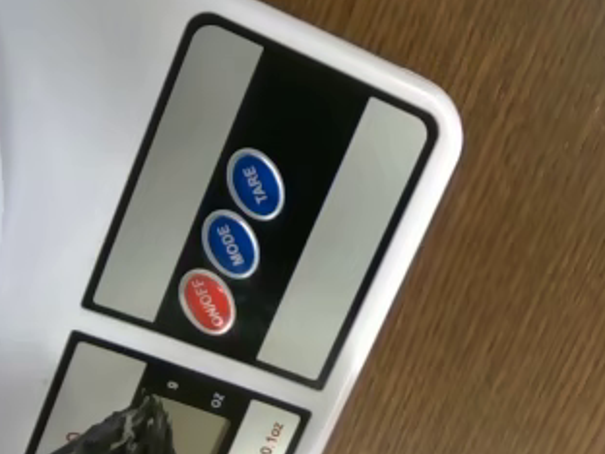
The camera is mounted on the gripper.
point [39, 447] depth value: 6.0 inches
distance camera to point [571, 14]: 5.5 inches
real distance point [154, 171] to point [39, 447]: 2.7 inches
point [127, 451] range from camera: 3.5 inches
